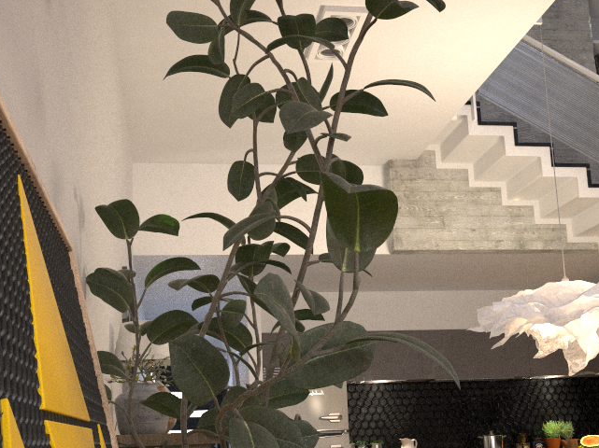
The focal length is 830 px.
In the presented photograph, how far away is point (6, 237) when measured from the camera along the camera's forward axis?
0.91 meters

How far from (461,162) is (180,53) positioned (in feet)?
10.3

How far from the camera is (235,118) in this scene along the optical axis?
7.20 ft

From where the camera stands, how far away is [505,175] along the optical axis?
7310 millimetres

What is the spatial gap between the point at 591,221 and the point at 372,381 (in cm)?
285

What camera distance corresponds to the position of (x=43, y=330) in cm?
100

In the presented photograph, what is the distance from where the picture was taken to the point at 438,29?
16.8 feet

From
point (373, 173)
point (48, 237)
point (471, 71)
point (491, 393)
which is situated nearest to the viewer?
point (48, 237)

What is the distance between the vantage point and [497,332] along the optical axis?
203 inches

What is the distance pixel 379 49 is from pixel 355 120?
1.19 metres

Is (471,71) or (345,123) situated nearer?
(471,71)

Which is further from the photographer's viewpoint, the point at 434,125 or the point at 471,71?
the point at 434,125

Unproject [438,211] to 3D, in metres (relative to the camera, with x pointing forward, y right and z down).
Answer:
(7.35, 1.23, -0.11)

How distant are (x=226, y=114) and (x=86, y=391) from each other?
3.06 feet

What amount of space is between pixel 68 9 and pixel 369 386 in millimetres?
6961

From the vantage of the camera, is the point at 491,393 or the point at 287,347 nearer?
the point at 287,347

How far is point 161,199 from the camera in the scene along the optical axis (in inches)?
283

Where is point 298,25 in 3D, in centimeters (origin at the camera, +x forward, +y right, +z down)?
(241, 0, -56)

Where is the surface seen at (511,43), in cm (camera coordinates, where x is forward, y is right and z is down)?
(535, 134, -113)

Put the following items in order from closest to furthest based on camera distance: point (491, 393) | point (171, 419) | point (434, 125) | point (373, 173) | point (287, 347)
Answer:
1. point (287, 347)
2. point (171, 419)
3. point (434, 125)
4. point (373, 173)
5. point (491, 393)

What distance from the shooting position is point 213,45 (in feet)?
7.67

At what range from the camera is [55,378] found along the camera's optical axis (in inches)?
39.5

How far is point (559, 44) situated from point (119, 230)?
6.20 m
